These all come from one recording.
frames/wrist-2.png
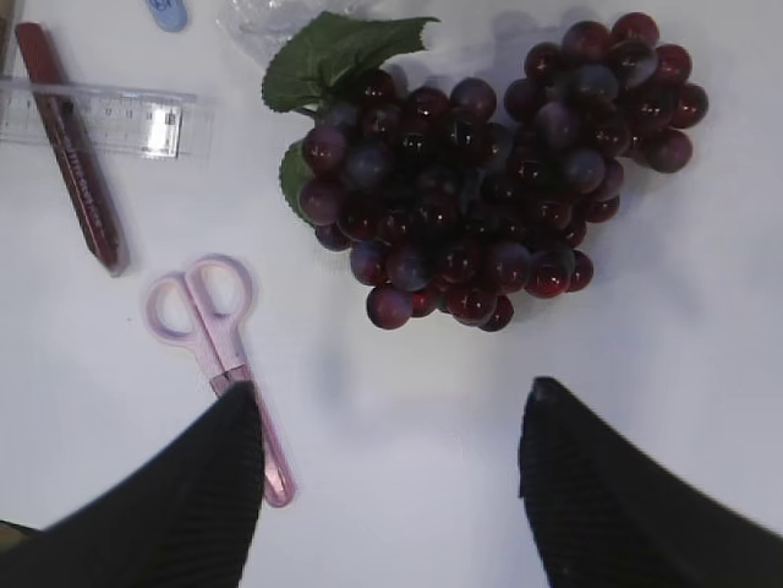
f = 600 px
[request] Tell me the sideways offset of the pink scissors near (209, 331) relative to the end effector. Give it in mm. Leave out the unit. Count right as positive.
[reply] -82
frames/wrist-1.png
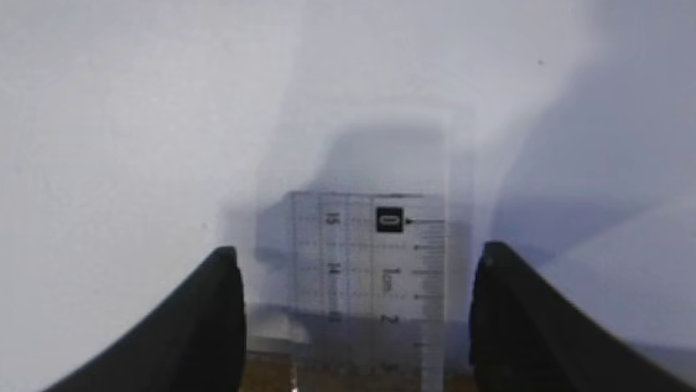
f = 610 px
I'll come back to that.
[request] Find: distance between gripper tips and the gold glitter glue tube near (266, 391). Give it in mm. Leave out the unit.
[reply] 34
